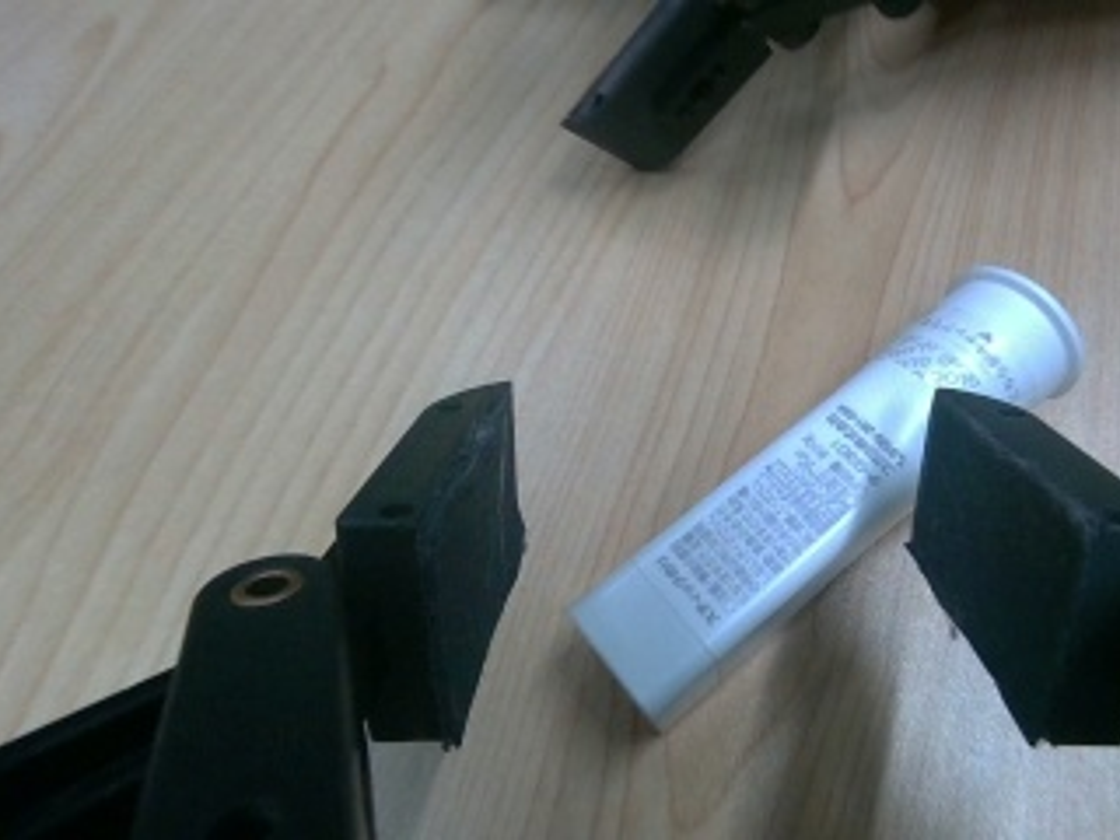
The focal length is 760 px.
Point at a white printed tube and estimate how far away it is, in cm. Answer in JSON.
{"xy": [750, 551], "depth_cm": 10.8}
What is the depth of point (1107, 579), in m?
0.068
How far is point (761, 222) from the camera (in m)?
0.165
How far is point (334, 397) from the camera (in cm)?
15.0
